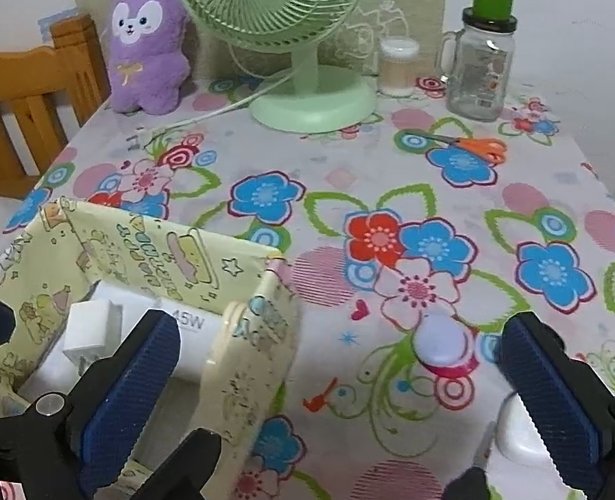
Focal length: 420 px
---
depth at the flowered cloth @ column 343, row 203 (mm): 411
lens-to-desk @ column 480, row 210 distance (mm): 391
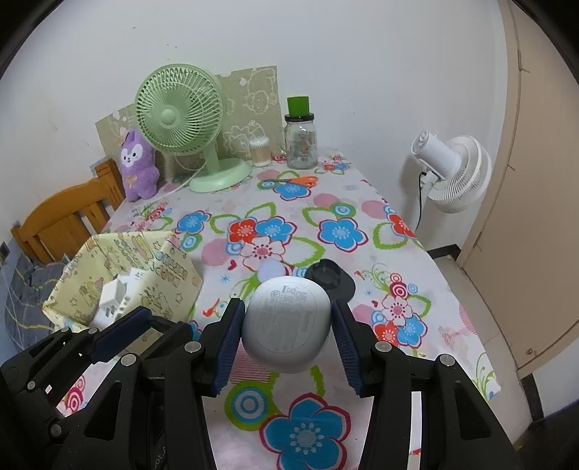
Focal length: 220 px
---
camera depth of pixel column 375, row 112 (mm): 580
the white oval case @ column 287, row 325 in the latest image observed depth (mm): 103
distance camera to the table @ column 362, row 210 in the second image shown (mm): 397
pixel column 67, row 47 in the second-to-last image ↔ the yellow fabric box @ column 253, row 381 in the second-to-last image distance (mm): 624
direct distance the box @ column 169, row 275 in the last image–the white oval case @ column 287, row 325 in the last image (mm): 179
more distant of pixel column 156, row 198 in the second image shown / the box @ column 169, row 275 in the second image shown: pixel column 156, row 198 in the second image shown
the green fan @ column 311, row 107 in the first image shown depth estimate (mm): 504
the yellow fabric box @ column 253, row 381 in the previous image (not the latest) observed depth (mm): 220
